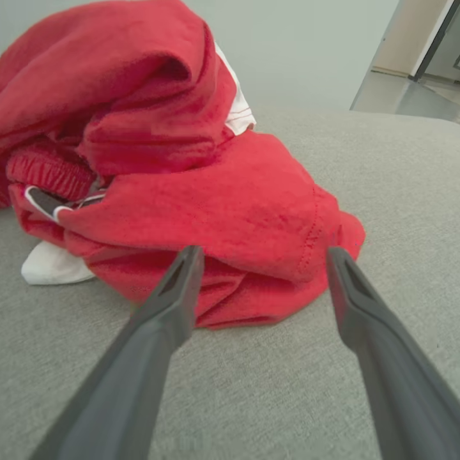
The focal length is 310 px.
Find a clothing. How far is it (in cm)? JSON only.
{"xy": [109, 94], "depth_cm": 13.9}
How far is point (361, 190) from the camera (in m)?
0.359
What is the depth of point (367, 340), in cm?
7.6
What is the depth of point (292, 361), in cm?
18.2
